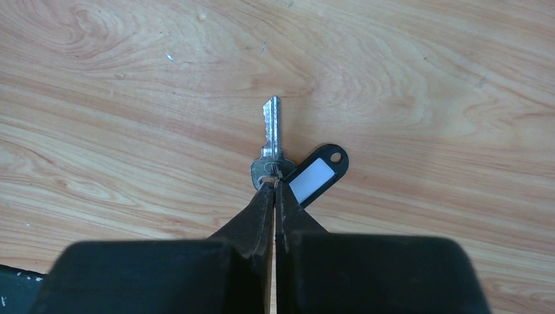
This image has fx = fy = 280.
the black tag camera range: 6.0 inches
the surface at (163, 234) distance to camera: 6.8 inches
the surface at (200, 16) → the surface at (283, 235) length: 4.2 inches
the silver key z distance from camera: 5.8 inches
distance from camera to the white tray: no white tray visible
